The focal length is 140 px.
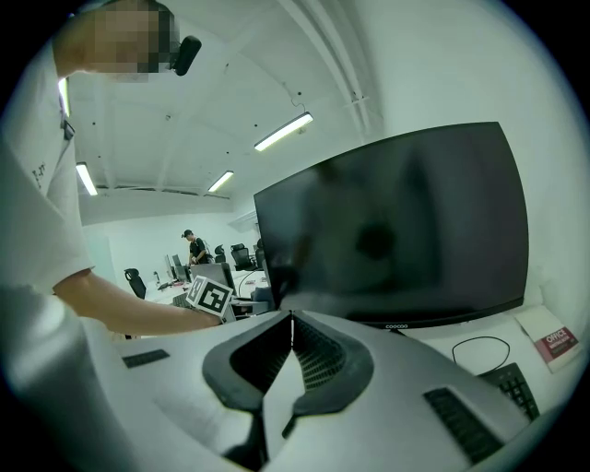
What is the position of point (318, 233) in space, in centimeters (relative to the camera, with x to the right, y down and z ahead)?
(4.8, -1.5, 28.5)

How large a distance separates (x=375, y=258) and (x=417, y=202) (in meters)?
0.120

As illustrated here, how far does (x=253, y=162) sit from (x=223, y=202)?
7.100 feet

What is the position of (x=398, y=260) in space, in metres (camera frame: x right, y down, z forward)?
(0.180, 0.034, 0.209)

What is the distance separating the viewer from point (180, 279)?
1765mm

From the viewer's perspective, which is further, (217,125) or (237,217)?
(237,217)

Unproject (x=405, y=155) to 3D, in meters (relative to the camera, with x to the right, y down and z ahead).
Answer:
(0.188, -0.147, 0.180)

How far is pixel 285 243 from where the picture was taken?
0.332 meters

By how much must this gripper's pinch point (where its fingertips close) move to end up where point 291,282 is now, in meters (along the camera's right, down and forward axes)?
(-0.001, 0.050, 0.229)

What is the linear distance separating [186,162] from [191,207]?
167.4 centimetres

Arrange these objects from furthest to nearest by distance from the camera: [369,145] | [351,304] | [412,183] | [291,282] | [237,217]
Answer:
[237,217] → [291,282] → [351,304] → [369,145] → [412,183]

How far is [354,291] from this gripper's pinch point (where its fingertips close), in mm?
202

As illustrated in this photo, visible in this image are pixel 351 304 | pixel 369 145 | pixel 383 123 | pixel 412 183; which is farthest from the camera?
pixel 383 123

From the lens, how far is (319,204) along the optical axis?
275 mm

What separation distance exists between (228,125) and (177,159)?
5.170 ft

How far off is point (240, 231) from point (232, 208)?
0.962 metres

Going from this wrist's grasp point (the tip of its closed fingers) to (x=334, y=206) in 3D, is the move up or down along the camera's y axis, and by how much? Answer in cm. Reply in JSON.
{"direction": "up", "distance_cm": 11.9}

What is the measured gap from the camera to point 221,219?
185.30 inches

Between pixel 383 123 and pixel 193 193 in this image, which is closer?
pixel 383 123

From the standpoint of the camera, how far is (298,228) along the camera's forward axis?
0.308 meters

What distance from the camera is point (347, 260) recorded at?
259 millimetres

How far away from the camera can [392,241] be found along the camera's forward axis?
21.2 centimetres

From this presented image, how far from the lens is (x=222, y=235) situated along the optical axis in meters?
4.643

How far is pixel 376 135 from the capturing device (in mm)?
2283

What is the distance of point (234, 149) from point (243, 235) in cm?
318.4

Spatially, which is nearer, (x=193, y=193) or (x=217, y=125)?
(x=217, y=125)

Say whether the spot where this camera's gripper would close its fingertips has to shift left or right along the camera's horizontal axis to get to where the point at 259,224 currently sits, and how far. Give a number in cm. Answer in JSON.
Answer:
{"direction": "left", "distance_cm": 9.0}
